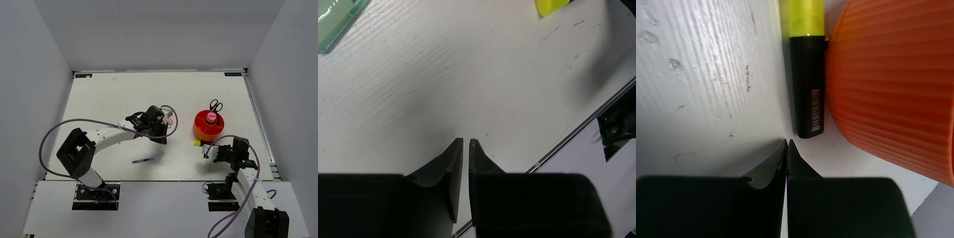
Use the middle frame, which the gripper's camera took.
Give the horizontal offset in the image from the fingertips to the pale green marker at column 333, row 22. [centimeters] It's 9.6 cm left.
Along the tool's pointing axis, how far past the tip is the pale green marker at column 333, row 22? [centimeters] Roughly 6.1 cm.
